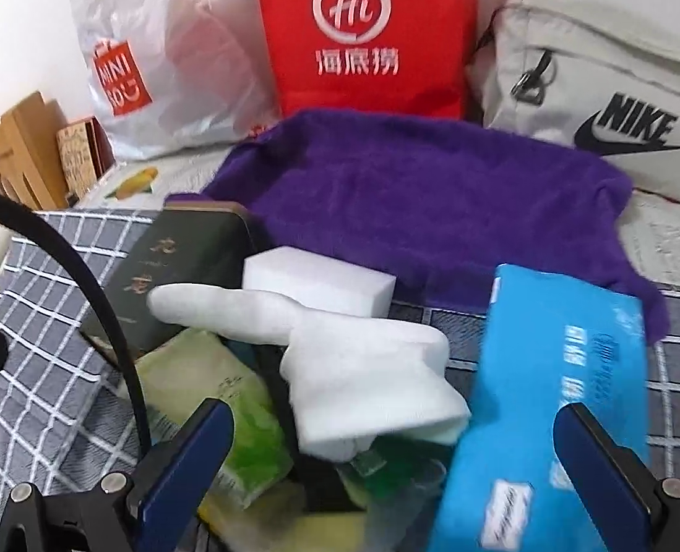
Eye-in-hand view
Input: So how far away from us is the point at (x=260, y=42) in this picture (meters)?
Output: Roughly 0.438 meters from the viewpoint.
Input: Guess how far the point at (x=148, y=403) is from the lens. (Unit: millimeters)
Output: Roughly 136 millimeters from the viewpoint.
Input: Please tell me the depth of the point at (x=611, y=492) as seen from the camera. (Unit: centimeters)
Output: 5.9 centimeters or so.
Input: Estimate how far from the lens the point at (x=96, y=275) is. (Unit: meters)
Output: 0.313 meters or so.
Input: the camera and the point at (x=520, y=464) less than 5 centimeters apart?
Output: No.
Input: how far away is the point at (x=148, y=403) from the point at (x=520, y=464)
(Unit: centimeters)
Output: Roughly 14.8 centimeters in a straight line.
